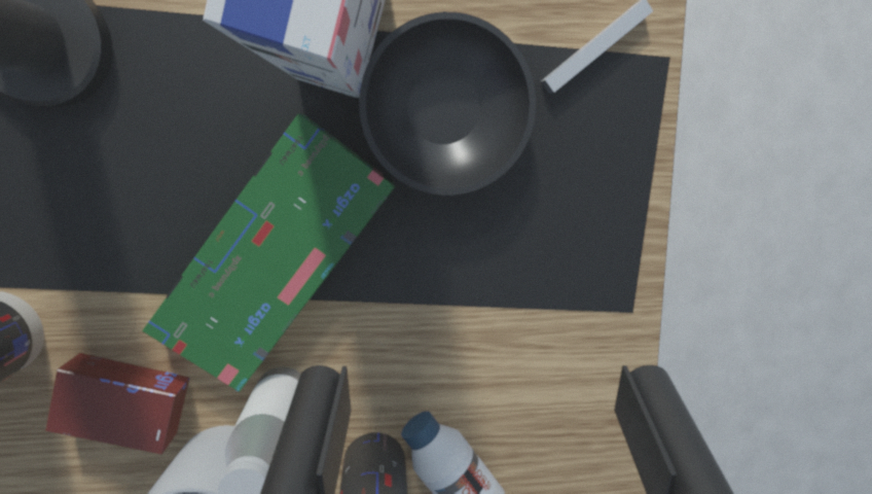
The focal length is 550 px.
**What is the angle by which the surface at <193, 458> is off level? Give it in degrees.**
87

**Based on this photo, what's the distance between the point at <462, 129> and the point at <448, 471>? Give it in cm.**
26.9

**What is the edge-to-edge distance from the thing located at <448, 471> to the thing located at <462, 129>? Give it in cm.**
18.1

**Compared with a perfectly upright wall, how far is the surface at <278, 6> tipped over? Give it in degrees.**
90

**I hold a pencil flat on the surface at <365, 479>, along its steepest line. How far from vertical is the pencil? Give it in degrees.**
0

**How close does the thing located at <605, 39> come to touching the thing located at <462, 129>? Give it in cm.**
2.3

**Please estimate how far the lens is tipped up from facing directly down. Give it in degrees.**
13

